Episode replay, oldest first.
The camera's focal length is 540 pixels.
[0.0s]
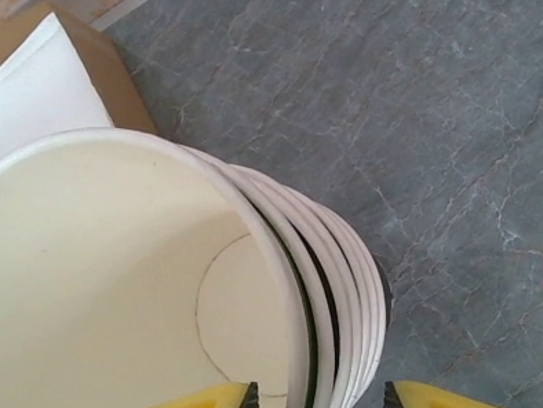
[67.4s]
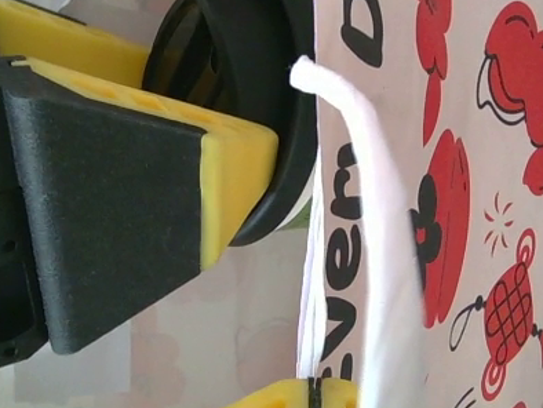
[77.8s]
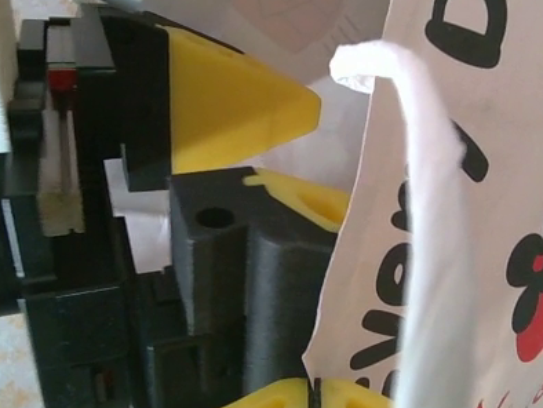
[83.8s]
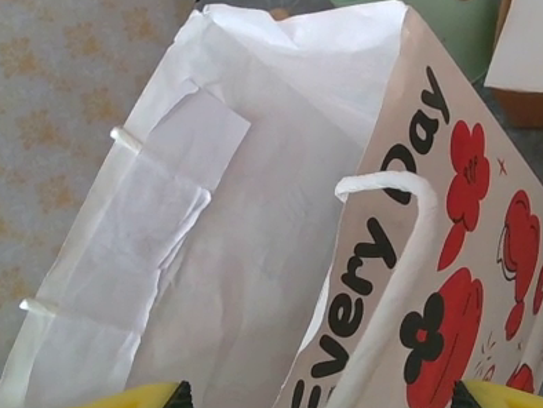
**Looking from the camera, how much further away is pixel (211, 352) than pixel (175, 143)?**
0.042 metres

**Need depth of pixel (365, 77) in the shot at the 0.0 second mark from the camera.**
0.309 metres

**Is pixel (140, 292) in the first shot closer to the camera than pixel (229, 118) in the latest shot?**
yes

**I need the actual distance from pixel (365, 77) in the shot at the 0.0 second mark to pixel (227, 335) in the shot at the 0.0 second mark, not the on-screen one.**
0.179 metres

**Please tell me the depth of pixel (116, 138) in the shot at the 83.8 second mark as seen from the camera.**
0.233 metres

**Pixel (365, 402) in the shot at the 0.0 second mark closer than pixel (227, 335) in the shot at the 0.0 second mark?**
no

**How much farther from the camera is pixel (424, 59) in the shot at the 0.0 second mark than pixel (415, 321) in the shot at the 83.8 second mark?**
0.121 metres

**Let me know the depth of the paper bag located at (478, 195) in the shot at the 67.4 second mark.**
0.163 metres

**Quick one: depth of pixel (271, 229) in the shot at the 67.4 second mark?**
0.155 metres

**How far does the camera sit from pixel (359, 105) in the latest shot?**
0.238 metres

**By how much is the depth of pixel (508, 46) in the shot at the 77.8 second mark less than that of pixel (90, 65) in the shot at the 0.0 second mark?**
0.222 metres

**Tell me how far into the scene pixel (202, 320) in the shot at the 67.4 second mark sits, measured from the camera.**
0.219 metres

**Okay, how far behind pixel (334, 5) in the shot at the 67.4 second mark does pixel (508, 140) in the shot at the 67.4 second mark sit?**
0.069 metres

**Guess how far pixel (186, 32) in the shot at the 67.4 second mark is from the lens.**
0.169 metres

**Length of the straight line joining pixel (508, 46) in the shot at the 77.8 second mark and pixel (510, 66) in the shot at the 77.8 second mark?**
0.005 metres

